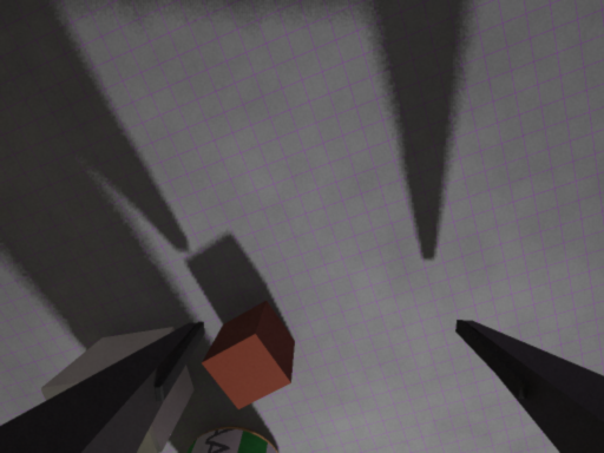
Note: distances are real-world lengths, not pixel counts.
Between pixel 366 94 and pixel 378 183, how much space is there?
3.5 cm

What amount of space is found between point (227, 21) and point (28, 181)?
0.11 m

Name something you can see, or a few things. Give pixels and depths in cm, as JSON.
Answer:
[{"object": "block", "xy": [251, 355], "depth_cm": 10.1}]

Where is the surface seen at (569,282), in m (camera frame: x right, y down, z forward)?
(0.120, 0.025, 0.118)

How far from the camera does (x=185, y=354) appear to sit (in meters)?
0.09

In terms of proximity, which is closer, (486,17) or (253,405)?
(486,17)

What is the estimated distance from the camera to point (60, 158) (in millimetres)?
112

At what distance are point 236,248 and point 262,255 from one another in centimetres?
1.2

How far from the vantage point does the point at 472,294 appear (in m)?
0.12

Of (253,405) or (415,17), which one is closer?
(415,17)

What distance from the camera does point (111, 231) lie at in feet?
0.39

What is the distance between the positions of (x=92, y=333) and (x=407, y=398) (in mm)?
163

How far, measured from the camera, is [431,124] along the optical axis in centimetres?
10.5

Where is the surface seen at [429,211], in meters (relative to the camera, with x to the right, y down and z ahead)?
(0.055, -0.006, 0.113)

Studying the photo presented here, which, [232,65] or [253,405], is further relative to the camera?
[253,405]

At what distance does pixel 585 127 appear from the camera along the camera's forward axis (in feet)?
0.34

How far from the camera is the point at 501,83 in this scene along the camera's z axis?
0.10 m

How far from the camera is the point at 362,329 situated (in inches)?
4.97
